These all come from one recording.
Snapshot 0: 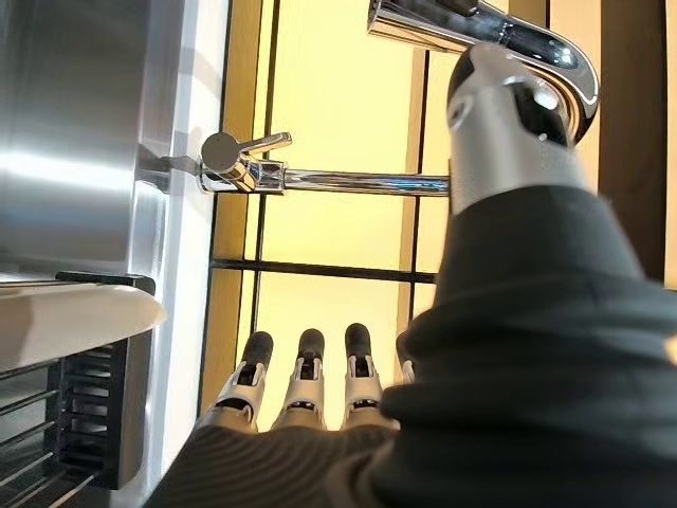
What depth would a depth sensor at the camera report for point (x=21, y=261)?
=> 32.8 cm.
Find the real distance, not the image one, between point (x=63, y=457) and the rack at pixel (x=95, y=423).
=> 4.1 cm.
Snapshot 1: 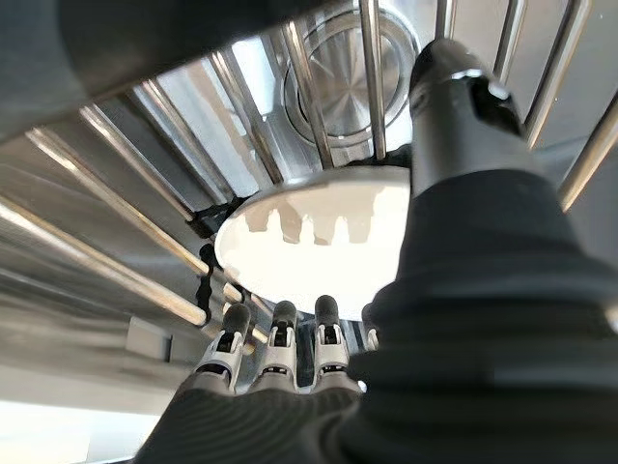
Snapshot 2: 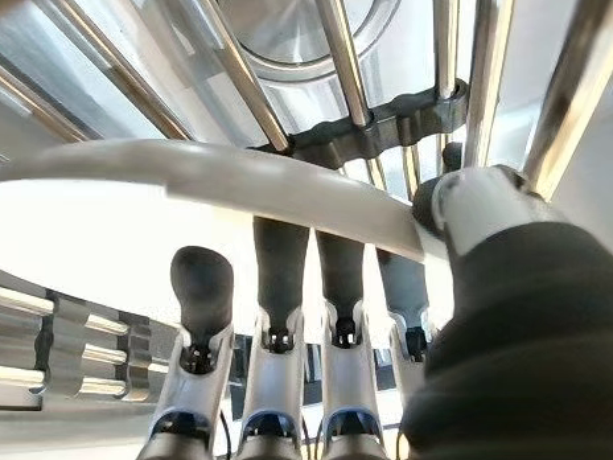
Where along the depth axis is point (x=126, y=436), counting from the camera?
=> 26.6 cm.
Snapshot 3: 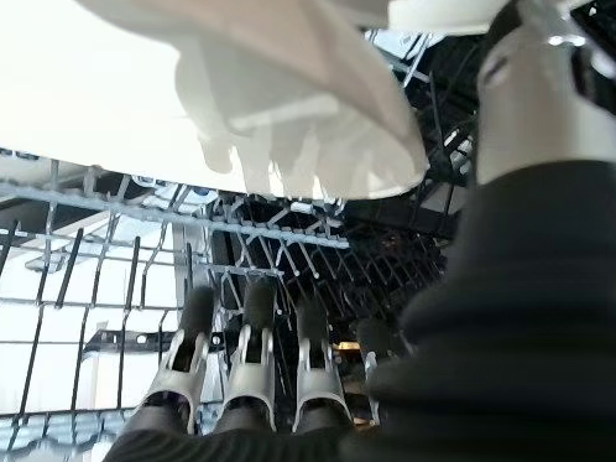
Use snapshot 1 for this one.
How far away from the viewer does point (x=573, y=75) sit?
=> 32.0 cm.
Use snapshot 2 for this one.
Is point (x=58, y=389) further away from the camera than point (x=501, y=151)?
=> No.
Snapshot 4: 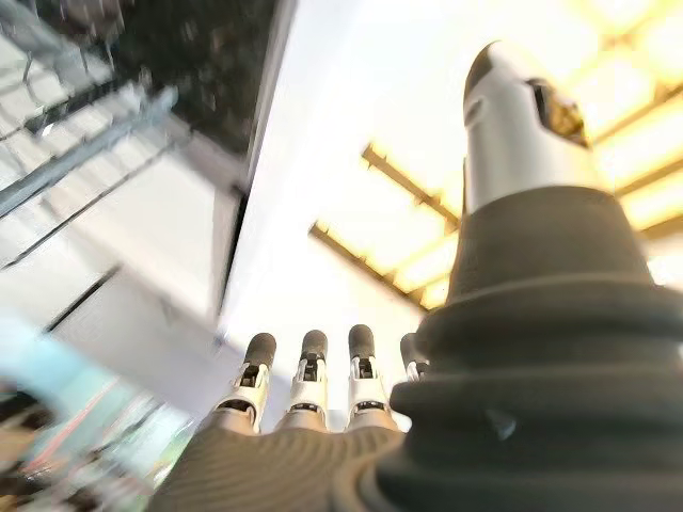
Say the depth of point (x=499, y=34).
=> 65.5 cm.
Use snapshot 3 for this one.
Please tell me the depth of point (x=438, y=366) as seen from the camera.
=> 5.2 cm.
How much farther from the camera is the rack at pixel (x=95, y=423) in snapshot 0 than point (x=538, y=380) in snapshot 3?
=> 26.6 cm.
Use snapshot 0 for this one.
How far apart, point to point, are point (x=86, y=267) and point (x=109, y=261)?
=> 2.4 cm.
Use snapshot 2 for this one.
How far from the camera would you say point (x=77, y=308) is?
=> 19.9 cm.
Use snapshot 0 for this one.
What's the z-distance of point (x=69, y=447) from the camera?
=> 30.7 cm.
